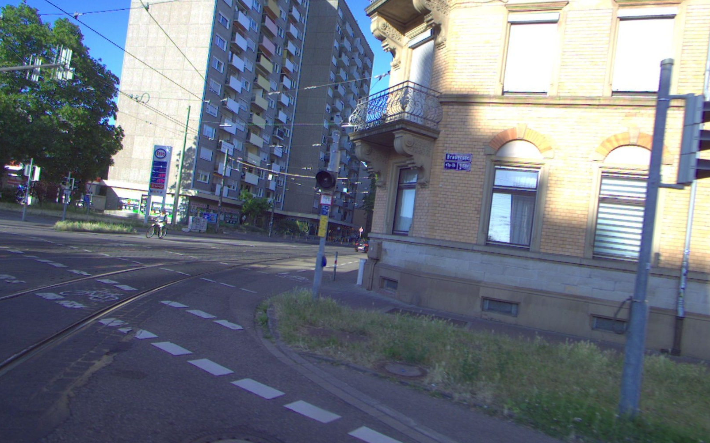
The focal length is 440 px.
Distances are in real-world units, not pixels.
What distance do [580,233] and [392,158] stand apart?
210 inches

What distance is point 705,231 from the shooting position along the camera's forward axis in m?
8.88

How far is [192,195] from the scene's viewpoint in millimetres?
52385

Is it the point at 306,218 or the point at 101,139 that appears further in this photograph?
the point at 306,218

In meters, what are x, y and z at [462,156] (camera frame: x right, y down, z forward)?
(2.64, -1.52, 10.70)

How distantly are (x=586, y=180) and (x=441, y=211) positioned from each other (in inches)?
130

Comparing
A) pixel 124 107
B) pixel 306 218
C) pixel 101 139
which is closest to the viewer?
pixel 101 139

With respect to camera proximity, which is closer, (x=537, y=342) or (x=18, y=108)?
(x=537, y=342)

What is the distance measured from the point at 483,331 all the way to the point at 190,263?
10.7 meters

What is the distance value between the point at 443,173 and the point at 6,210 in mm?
38071

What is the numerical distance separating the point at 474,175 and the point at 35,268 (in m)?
10.1

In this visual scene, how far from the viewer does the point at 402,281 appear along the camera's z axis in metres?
11.4

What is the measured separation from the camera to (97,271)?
10262 mm

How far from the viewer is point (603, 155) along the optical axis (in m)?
9.69

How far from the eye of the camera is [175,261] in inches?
588

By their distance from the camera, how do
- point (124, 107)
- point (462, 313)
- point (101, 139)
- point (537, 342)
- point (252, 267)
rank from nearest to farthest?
point (537, 342) < point (462, 313) < point (252, 267) < point (101, 139) < point (124, 107)

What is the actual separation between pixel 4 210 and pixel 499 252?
38.7 metres

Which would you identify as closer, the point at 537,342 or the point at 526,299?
the point at 537,342

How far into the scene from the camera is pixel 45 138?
32028 millimetres

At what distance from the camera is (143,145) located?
55.5 metres

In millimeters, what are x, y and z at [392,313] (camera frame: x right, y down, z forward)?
(823, 1930, 9434)

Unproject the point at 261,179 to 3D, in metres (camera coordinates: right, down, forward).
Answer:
(-14.78, -6.44, 69.29)

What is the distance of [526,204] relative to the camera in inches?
418
